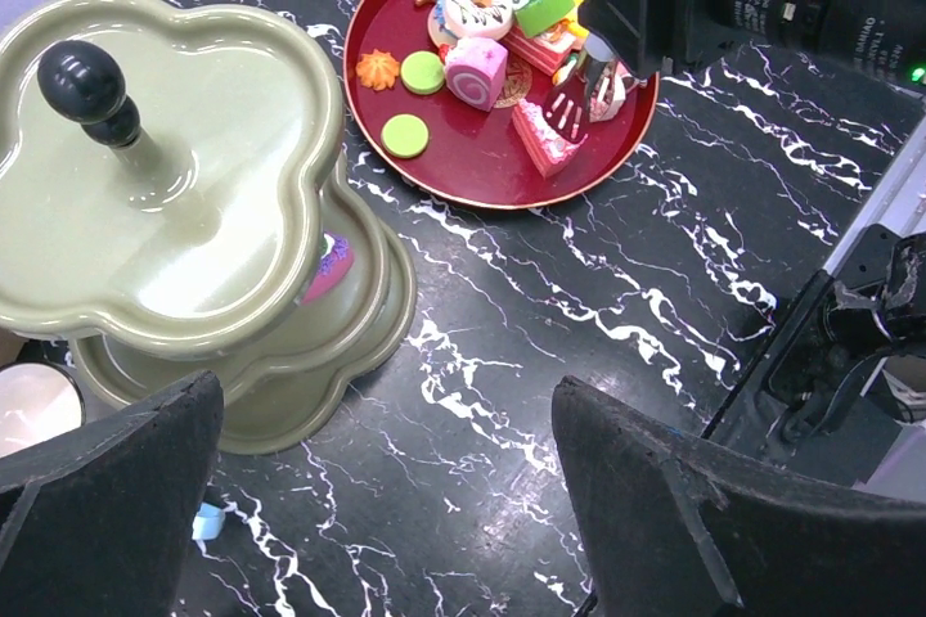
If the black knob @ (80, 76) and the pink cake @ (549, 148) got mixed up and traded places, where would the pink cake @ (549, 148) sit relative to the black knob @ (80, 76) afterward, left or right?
left
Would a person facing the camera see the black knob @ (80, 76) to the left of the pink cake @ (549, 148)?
no
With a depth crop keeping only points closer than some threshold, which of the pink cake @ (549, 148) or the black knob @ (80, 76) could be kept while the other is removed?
the black knob
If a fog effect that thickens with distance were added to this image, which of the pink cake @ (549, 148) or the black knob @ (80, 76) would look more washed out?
the pink cake
